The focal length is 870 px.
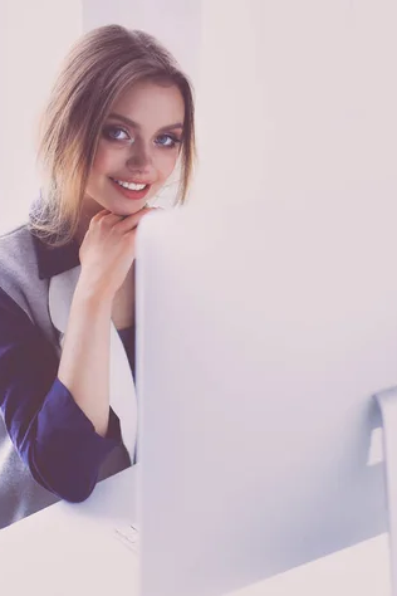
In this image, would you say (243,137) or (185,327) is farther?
(243,137)

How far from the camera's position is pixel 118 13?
2199 millimetres

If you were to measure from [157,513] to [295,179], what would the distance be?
1.48 meters

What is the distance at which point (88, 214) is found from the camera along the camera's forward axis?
1620 millimetres

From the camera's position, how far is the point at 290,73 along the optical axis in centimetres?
206

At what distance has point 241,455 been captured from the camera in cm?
78

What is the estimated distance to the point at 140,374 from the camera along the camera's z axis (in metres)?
0.71

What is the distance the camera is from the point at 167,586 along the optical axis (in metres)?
0.80

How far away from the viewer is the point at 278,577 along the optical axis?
1.05 meters

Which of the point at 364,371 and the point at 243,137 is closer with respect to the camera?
the point at 364,371

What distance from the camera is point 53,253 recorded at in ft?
4.95

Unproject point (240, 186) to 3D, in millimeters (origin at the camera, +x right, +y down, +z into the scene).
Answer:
(108, -285, 2239)

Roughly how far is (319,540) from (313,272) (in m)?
0.30

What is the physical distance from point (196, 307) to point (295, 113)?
1450 mm

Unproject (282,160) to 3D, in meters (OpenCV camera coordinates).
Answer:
(0.20, -0.34, 2.13)

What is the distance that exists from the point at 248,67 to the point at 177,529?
1566 millimetres

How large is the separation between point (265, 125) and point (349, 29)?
31 cm

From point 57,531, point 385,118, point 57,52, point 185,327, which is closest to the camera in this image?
point 185,327

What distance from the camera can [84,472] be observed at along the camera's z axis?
3.96ft

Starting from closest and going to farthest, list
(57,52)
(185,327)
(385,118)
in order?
(185,327), (385,118), (57,52)

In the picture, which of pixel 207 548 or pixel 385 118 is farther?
pixel 385 118

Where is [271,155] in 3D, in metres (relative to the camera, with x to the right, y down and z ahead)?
(0.18, -0.35, 2.15)

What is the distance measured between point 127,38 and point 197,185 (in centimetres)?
72
